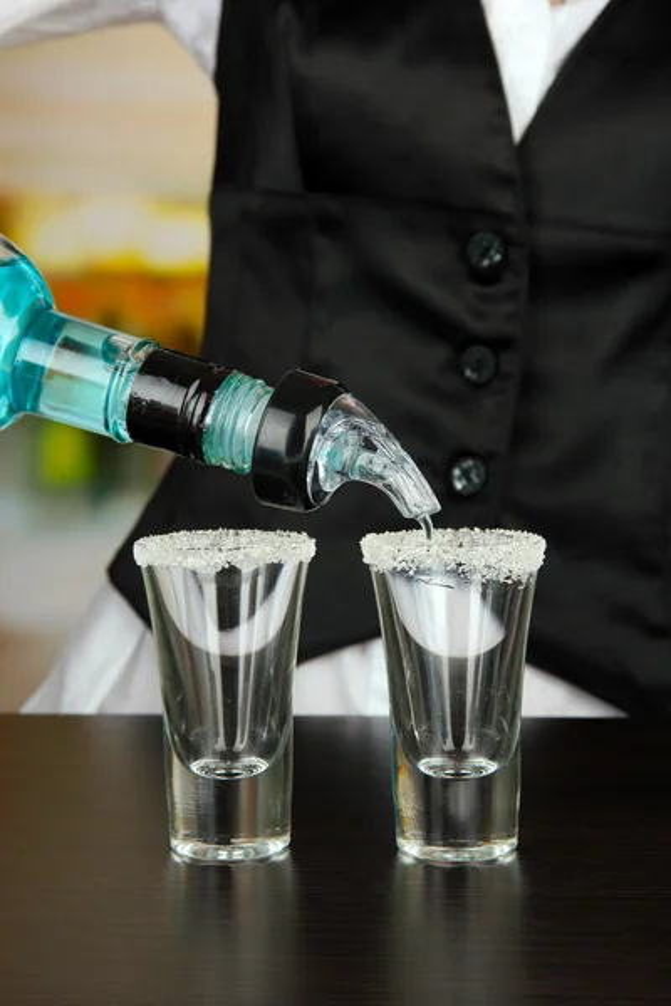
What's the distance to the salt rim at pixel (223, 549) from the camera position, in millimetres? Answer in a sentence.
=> In this image, the depth of the salt rim at pixel (223, 549) is roughly 627 mm.
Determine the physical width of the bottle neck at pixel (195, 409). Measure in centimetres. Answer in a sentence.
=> To fit around the bottle neck at pixel (195, 409), the fingers should spread 2.6 cm.
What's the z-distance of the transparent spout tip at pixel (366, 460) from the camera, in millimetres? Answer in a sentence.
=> The depth of the transparent spout tip at pixel (366, 460) is 626 mm.
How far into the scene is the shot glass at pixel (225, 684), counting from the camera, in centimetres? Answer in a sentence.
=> The distance between the lens and the shot glass at pixel (225, 684) is 62.8 cm.
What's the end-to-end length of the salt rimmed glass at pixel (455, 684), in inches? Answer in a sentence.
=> The longest measurement of the salt rimmed glass at pixel (455, 684) is around 3.5 in.
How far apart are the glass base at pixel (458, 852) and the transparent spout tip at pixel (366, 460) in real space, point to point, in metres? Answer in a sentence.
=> The glass base at pixel (458, 852) and the transparent spout tip at pixel (366, 460) are 0.109 m apart.
